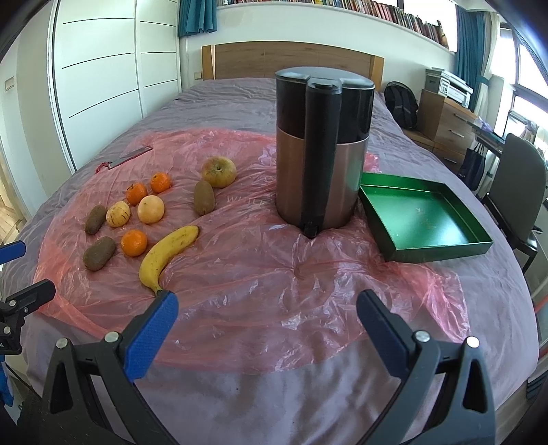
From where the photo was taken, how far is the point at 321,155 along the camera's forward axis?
181 mm

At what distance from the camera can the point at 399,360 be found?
0.057 metres

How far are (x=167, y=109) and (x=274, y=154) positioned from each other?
0.958 metres

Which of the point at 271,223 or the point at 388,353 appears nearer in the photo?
the point at 388,353

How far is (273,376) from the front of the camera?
167mm

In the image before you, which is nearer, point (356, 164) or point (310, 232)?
point (356, 164)

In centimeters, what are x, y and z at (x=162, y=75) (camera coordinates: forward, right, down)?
(123.0, -86.9, -128.1)

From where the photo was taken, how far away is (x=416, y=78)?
115.5 cm

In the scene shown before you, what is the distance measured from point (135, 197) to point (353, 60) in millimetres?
1835

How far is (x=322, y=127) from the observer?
0.526 ft

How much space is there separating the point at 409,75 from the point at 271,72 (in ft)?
4.123

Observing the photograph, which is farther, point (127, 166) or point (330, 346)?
point (127, 166)

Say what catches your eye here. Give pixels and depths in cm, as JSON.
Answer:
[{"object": "green tray", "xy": [442, 246], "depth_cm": 23.8}]

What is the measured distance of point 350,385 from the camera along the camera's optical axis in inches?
6.18

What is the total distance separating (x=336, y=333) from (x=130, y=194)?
0.428 metres

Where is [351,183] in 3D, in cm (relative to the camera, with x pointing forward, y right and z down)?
(28.0, 12.0, -6.7)

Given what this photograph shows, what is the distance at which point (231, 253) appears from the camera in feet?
0.890

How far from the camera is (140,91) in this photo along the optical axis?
3.479ft
